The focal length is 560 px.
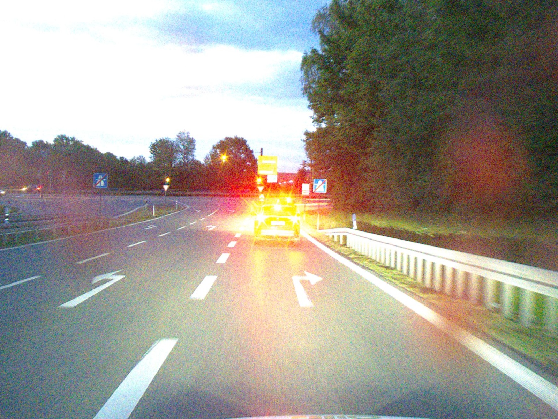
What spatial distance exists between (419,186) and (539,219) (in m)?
10.4

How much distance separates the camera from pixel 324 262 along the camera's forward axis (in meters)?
16.4

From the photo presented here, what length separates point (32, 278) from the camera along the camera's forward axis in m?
12.2

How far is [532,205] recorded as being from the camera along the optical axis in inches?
528

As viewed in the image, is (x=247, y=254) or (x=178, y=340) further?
(x=247, y=254)

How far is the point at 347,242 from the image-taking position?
23.5 metres

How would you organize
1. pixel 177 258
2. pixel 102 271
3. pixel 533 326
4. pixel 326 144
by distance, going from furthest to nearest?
pixel 326 144 > pixel 177 258 > pixel 102 271 > pixel 533 326

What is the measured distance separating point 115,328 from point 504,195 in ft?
35.3

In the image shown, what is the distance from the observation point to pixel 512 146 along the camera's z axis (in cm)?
1205

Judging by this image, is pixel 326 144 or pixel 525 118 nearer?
pixel 525 118

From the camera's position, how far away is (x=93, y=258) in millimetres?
16590

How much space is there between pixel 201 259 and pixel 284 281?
5213 millimetres

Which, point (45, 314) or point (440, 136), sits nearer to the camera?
point (45, 314)

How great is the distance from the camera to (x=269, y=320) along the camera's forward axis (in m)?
7.75

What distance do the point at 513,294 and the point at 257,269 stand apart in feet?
23.4

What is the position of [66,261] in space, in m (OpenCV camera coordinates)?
(-5.82, 1.36, 15.77)

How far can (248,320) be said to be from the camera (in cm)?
783

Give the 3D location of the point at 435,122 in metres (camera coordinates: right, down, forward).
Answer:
(5.41, -2.88, 19.18)

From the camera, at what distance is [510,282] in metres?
8.06

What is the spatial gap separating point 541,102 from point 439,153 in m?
7.81

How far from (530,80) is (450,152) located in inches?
166

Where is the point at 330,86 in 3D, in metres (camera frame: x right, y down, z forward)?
(3.68, -8.34, 39.86)

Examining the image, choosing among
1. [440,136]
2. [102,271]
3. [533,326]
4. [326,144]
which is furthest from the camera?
[326,144]
